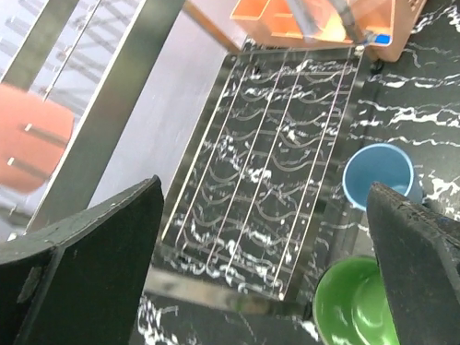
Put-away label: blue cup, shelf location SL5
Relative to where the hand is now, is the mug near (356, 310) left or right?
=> Right
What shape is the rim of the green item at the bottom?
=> Its rim is round.
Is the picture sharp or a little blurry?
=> A little blurry
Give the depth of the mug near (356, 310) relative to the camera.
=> Around 441 mm
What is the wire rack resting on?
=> A black surface with white veins
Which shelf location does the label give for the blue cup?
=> The label gives shelf location SL5.
